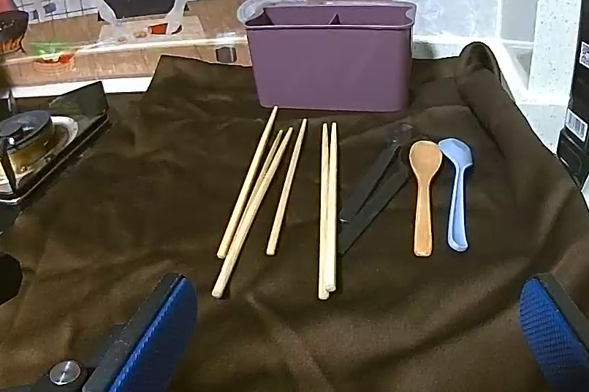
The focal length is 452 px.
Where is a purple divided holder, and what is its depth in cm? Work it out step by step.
Location: (329, 58)
Edges: (249, 52), (411, 56)
Apparent size = sqrt((411 - 249)^2 + (56 - 52)^2) = 162 px
Real size: about 18.1 cm
Distance from the camera = focal length * real size / apparent size = 452 * 18.1 / 162 = 50.5 cm
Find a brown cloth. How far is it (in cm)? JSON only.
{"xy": [362, 375], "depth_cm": 22.4}
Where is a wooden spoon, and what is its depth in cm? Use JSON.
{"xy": [424, 192], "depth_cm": 36.2}
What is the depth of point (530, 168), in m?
0.343
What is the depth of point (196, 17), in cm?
62.8
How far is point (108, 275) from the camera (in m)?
0.287
